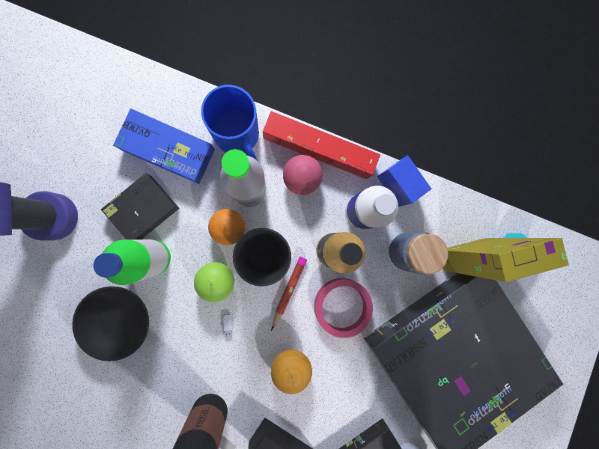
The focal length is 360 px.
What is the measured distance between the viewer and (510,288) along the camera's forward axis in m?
0.660

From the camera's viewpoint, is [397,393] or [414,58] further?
[414,58]

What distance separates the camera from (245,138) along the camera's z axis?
54.8 centimetres

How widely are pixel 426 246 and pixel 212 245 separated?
35.1 centimetres

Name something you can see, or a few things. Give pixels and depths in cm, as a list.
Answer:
- bottle (372,208): 53.1 cm
- cup (261,257): 62.6 cm

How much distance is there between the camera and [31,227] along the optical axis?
0.531 m

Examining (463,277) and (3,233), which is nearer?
(3,233)

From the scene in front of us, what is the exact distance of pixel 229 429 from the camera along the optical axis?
0.615 m

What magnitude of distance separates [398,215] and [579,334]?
0.402 meters

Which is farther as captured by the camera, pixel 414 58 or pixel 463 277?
pixel 414 58

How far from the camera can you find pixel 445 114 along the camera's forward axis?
62.48 inches

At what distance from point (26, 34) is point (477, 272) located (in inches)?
32.70

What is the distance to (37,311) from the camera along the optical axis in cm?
59.9

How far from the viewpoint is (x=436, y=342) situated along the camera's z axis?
0.581 meters

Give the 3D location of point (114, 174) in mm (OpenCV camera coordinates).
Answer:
(-315, -85, 617)

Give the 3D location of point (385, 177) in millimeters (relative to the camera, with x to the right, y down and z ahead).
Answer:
(147, -79, 615)

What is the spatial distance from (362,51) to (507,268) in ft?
4.462

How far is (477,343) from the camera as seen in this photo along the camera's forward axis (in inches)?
23.08
